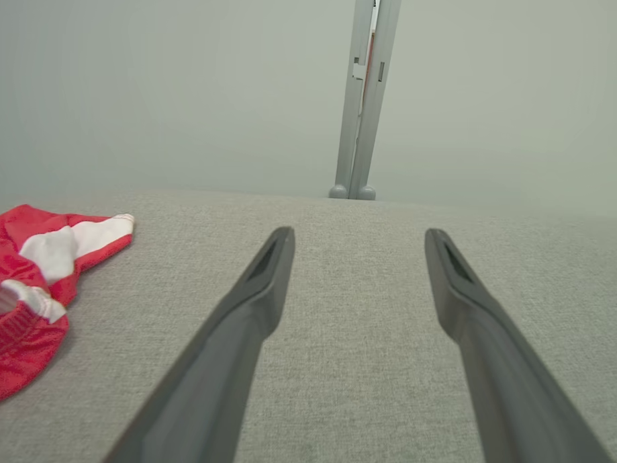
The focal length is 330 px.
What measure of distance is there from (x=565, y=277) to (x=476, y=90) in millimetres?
488

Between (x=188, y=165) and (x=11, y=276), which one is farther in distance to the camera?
(x=188, y=165)

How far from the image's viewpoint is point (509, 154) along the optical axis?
0.700 meters

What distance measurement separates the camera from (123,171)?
69.0 centimetres

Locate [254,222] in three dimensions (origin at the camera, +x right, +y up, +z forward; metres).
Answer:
(-0.052, 0.010, 0.332)

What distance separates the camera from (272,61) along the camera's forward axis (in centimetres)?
58.7

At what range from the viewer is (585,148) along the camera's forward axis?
27.63 inches

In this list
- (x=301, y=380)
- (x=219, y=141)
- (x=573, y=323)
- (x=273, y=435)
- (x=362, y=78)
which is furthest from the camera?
(x=219, y=141)

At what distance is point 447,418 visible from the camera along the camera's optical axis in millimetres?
173

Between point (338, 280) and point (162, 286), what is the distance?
0.424ft

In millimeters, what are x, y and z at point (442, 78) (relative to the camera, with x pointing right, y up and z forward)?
(263, 302, 607)

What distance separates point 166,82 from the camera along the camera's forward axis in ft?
1.976

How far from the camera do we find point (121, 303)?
23.4cm

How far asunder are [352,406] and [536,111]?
0.759m

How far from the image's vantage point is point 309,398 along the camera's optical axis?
0.182 metres

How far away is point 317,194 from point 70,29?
51.7cm

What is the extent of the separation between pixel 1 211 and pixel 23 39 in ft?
1.326

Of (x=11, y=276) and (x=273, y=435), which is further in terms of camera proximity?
(x=11, y=276)

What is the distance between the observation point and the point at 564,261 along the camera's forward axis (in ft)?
0.989

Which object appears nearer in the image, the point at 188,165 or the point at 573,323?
the point at 573,323

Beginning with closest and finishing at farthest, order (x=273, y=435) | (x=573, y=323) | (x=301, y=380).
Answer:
(x=273, y=435)
(x=301, y=380)
(x=573, y=323)

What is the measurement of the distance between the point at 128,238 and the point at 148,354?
0.120m

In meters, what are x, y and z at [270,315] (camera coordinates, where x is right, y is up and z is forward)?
(-0.009, -0.020, 0.082)
